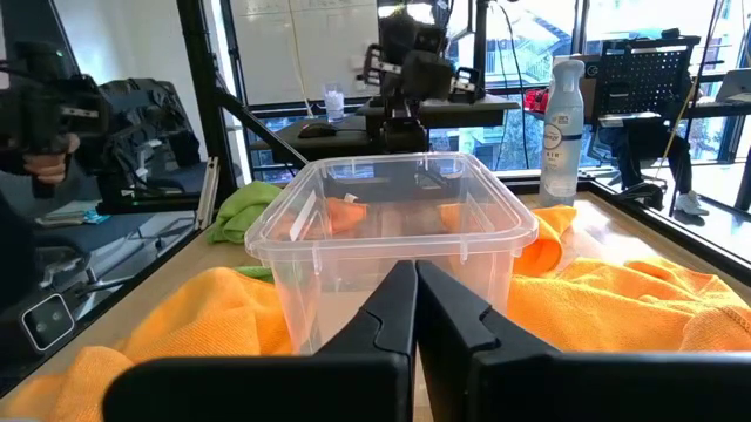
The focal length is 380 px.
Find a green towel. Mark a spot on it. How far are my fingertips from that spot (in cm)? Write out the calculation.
Where the fingertips would meet: at (419, 277), depth ≈ 10.9 cm
Green towel: at (243, 206), depth ≈ 60.8 cm
Ahead = object depth − fingertip depth = 60.8 − 10.9 = 49.9 cm
Right of the fingertips ≈ -23.3 cm
Down from the fingertips ≈ -2.8 cm
Straight-line distance = √(ahead² + right² + down²) = √(49.9² + (-23.3)² + (-2.8)²) = 55.1 cm
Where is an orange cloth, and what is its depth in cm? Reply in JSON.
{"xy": [220, 318], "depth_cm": 29.0}
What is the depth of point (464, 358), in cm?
6.3
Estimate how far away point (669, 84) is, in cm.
221.3
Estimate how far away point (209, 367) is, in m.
0.035
